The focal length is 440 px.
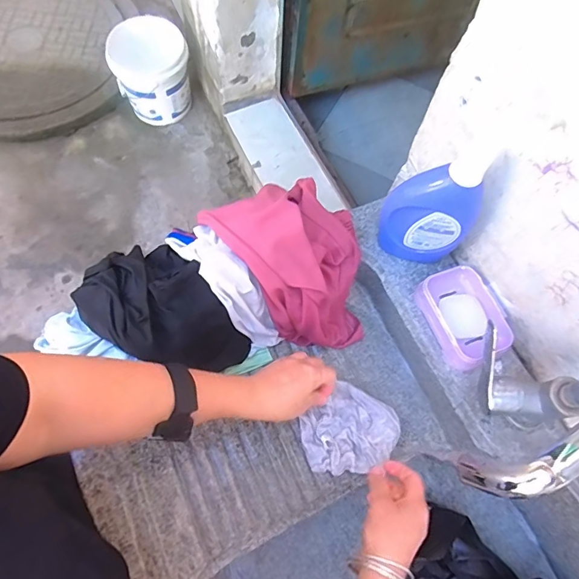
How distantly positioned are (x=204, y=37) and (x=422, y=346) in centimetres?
135.3

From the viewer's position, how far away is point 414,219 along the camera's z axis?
0.536 meters

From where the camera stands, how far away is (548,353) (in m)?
0.532

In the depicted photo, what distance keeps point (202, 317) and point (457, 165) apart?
32.6 centimetres

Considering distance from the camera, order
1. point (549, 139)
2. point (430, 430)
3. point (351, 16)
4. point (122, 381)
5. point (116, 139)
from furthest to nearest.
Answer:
point (116, 139)
point (351, 16)
point (430, 430)
point (549, 139)
point (122, 381)

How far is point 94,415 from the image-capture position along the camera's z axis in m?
0.364

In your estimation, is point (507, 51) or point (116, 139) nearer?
point (507, 51)

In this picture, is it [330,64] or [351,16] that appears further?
[330,64]

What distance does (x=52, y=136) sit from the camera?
67.58 inches

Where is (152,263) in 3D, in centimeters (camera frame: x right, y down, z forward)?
(-16.4, -3.1, 52.8)

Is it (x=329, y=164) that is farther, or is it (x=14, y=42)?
(x=14, y=42)

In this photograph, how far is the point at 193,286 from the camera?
49.7 centimetres

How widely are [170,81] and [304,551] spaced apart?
1493 millimetres

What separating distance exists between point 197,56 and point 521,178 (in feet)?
4.801

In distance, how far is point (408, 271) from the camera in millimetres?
614

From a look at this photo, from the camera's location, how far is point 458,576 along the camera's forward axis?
0.603 meters

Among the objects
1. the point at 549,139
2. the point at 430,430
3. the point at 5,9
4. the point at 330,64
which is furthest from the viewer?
the point at 5,9

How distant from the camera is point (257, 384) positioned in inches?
18.76

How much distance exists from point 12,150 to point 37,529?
6.193ft

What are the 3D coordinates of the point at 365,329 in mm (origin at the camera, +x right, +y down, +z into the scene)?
(115, 59, 661)

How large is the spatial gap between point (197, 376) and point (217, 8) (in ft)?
3.930

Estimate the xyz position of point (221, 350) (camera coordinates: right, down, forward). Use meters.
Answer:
(-0.084, 0.075, 0.542)

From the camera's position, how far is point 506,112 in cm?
45.6
